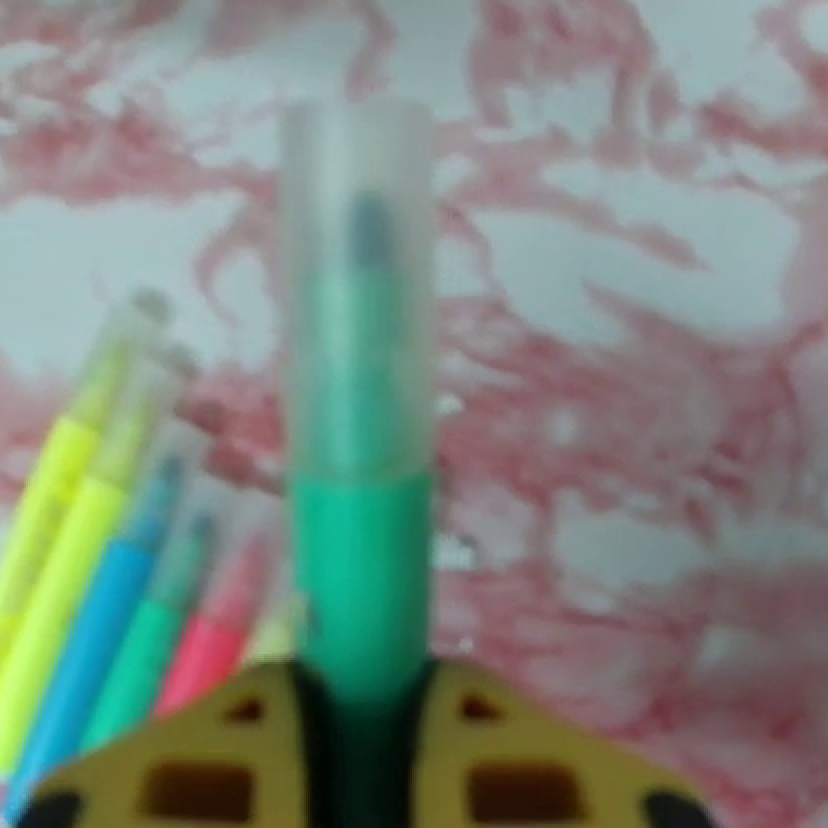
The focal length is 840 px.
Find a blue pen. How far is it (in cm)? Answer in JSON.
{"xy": [127, 569], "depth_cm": 19.9}
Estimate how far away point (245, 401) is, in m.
0.222
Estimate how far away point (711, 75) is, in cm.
22.4
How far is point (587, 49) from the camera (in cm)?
23.7
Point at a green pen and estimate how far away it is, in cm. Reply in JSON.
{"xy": [359, 167], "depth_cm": 7.3}
